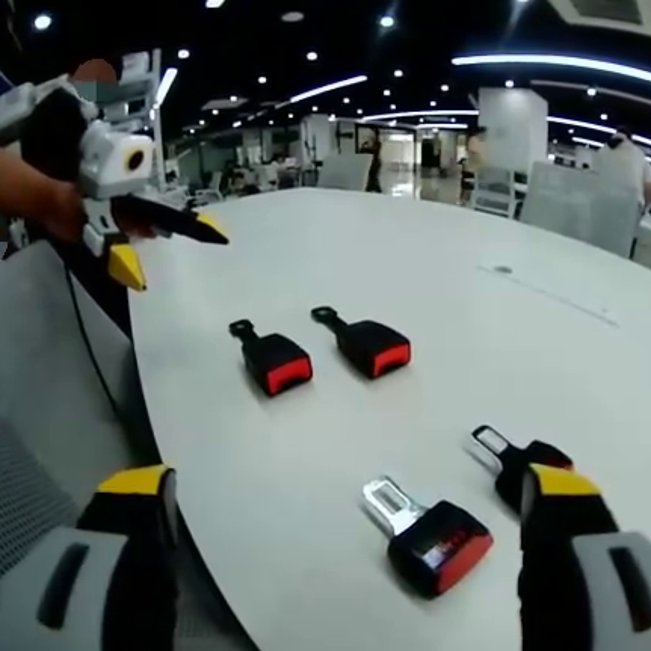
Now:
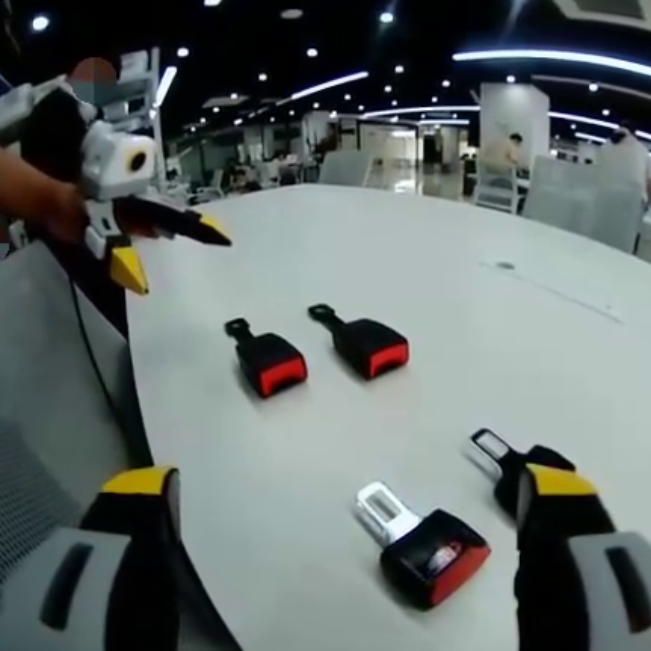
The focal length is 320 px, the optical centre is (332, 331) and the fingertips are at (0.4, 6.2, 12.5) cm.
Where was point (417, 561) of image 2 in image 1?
[424, 550]
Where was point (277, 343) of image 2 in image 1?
[282, 343]
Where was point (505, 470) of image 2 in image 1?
[505, 464]
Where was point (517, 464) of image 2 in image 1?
[518, 461]
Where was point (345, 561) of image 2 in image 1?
[351, 553]
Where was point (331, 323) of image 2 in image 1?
[334, 325]
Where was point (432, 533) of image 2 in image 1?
[437, 524]
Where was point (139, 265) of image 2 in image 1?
[137, 262]
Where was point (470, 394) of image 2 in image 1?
[471, 393]
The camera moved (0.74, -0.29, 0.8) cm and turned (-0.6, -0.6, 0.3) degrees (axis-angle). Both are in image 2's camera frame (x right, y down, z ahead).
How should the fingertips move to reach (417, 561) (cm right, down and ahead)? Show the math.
Same point in image 1: (424, 550)
Lens distortion: too large to triangulate
Depth ≈ 12.8 cm
Right of the camera ≈ 4.3 cm
Down from the camera ≈ 11.7 cm
Offset = (right, down, depth) - fingertips = (4.3, 11.7, 12.8) - (0.4, 6.2, 12.5) = (3.9, 5.5, 0.3) cm
Would closing now pinch that exact spot? no
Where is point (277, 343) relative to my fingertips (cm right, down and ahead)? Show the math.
Same point in image 1: (282, 343)
Lens distortion: small
With the camera's turn undone = (282, 343) rotated by (0.6, 0.6, -0.3) degrees = (285, 340)
Parallax in x = 285 - 277 = 8 px, too small to triangulate
Depth ≈ 30.4 cm
Right of the camera ≈ -5.4 cm
Down from the camera ≈ 1.2 cm
Offset = (right, down, depth) - fingertips = (-5.4, 1.2, 30.4) - (0.4, 6.2, 12.5) = (-5.8, -5.0, 17.9) cm
Would closing now pinch that exact spot? no
